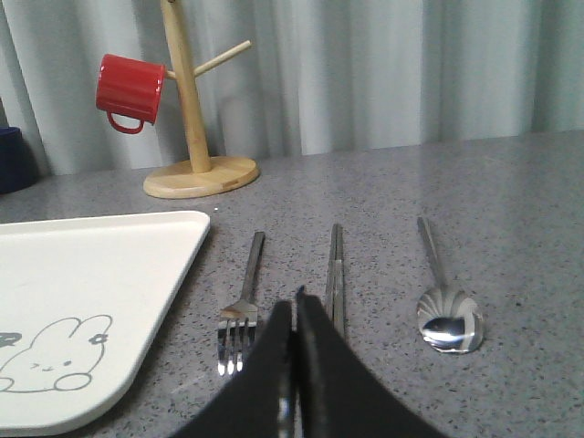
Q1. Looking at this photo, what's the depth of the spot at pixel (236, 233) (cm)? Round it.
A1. ~42 cm.

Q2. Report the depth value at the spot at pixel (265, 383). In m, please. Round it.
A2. ~0.08 m.

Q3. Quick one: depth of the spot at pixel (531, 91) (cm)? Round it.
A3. ~64 cm.

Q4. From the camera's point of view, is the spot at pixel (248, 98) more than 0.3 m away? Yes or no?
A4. Yes.

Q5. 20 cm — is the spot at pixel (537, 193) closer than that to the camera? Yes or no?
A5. No.

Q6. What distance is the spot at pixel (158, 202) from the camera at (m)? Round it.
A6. ~0.53 m.

